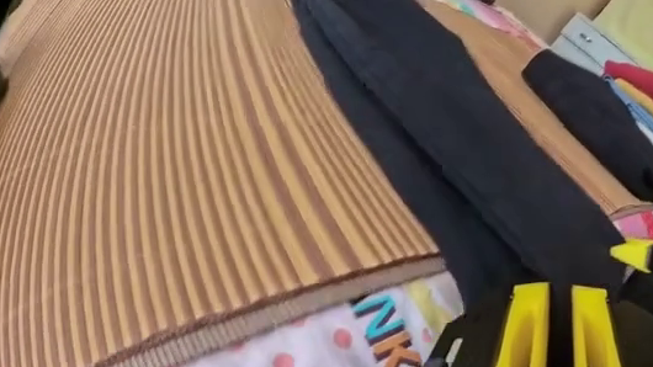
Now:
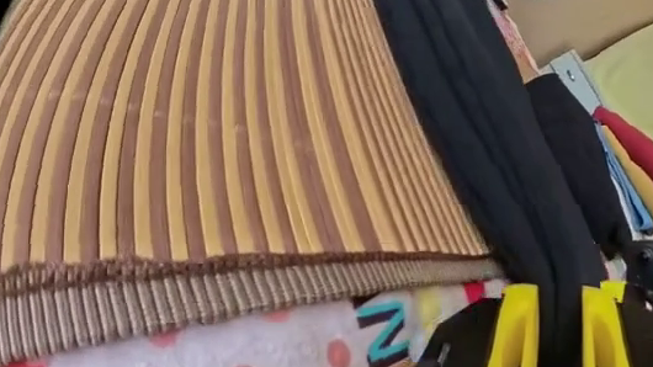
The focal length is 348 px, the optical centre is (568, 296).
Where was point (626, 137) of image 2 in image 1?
[645, 83]
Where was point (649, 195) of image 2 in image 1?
out of view
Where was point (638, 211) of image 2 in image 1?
out of view
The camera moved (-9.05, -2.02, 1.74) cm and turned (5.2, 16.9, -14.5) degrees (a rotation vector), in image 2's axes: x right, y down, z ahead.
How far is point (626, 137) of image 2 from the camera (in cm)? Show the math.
In image 1: (645, 83)
Lens distortion: too large to triangulate
Estimated depth ≈ 94.8 cm
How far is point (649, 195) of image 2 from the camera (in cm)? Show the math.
In image 1: out of view, so can't triangulate
Estimated depth ≈ 97.8 cm
